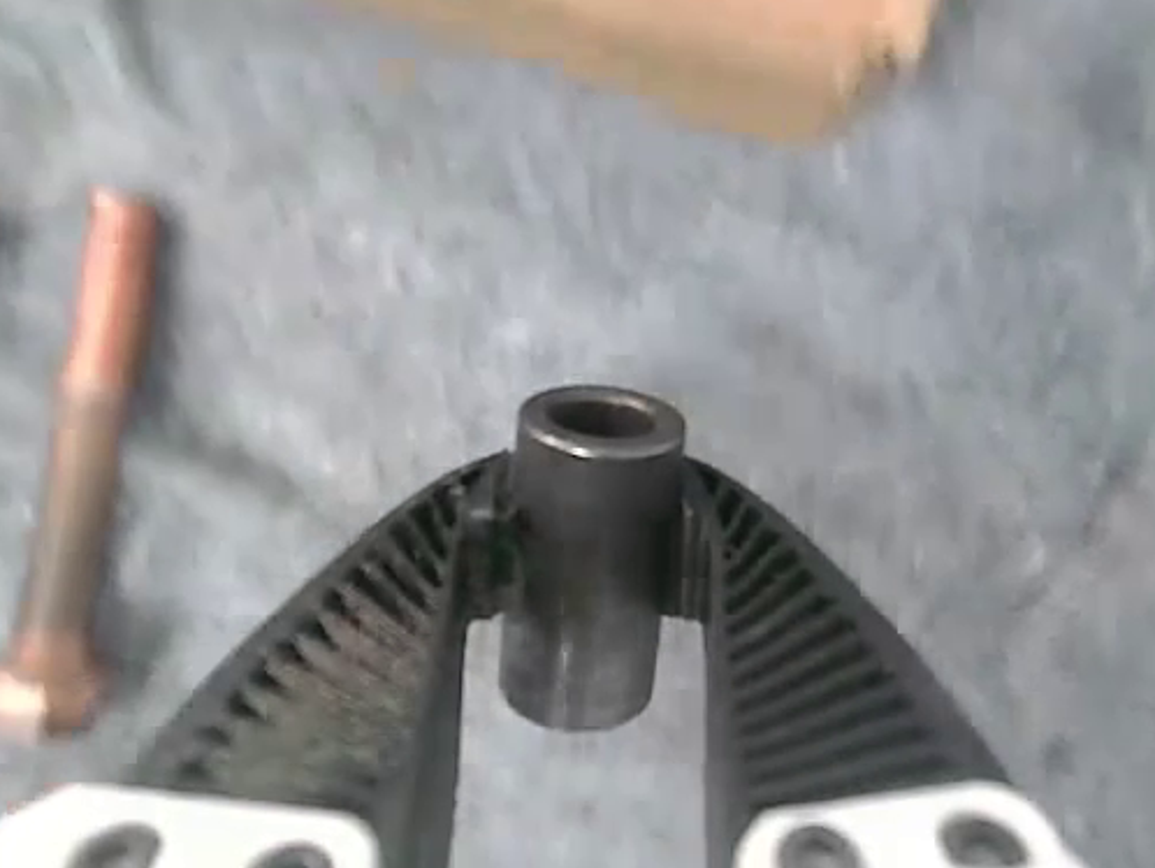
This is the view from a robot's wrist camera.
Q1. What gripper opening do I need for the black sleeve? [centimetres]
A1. Roughly 1.9 centimeters.

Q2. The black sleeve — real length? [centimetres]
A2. Roughly 3.9 centimeters.

